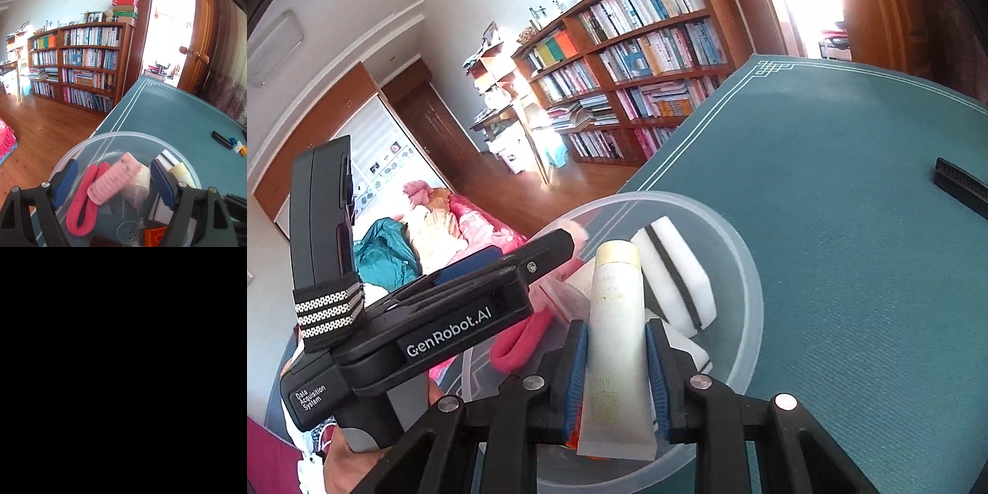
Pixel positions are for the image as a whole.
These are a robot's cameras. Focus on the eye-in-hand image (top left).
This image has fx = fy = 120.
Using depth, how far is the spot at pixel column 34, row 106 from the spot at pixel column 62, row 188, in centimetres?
186.1
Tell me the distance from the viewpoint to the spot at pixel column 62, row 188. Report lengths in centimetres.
6.9
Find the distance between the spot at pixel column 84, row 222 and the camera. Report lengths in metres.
0.098
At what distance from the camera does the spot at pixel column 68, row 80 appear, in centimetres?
132.4
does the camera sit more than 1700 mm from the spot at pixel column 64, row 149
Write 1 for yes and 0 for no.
0
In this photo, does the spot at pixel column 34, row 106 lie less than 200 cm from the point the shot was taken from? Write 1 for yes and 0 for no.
1
